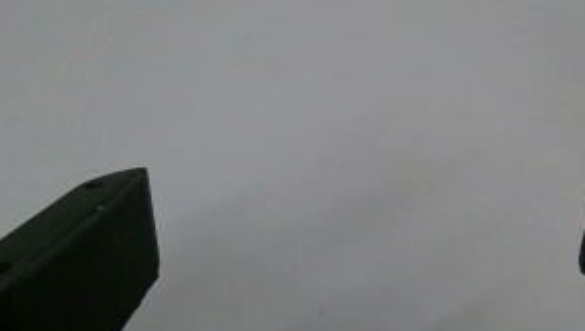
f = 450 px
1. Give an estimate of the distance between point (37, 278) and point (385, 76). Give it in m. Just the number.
0.164
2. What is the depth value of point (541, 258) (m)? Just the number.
0.144
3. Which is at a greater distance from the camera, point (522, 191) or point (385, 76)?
point (385, 76)
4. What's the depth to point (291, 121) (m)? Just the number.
0.179
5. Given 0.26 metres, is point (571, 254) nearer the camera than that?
Yes
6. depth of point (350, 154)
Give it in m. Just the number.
0.170
